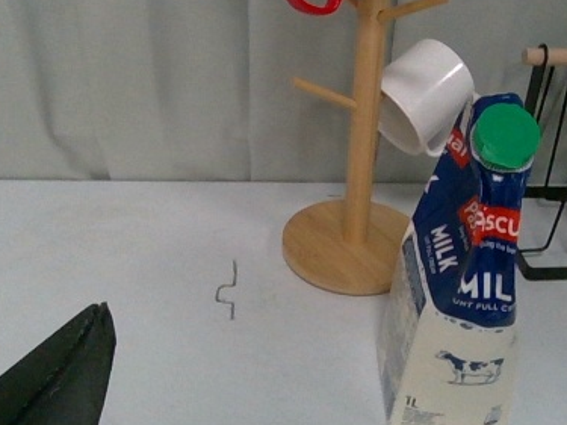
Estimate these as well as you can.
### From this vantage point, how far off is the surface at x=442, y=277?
0.324 m or so.

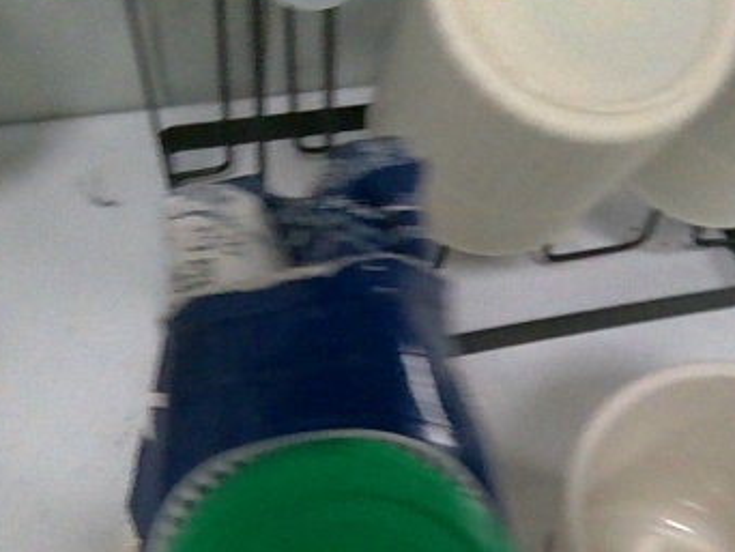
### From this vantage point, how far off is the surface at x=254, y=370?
0.074 m or so.

